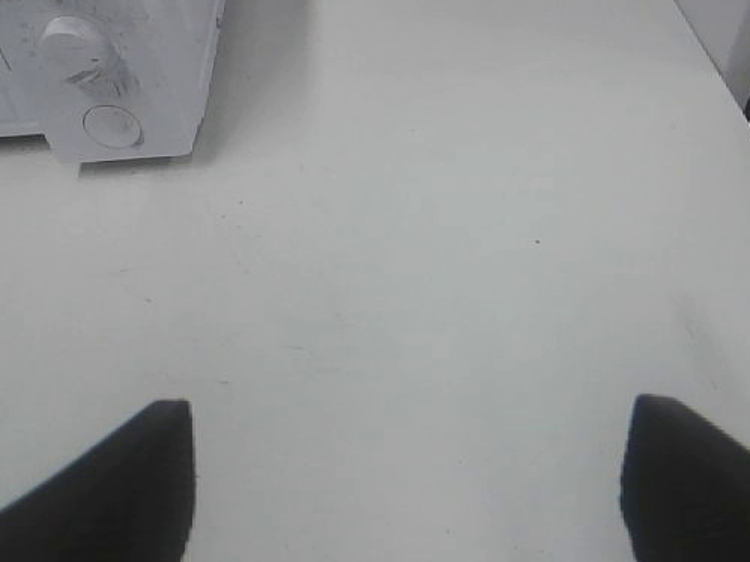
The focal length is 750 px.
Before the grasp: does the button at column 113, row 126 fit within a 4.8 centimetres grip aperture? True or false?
true

